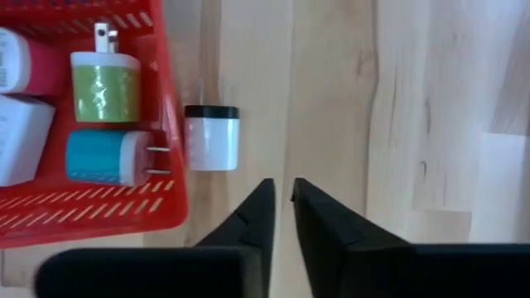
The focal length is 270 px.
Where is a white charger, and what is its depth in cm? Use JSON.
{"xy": [26, 114], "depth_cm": 14.0}
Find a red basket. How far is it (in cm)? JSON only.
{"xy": [55, 209], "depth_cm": 13.7}
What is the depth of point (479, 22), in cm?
17.5
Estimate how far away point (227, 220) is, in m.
0.07
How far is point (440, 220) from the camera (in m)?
0.18
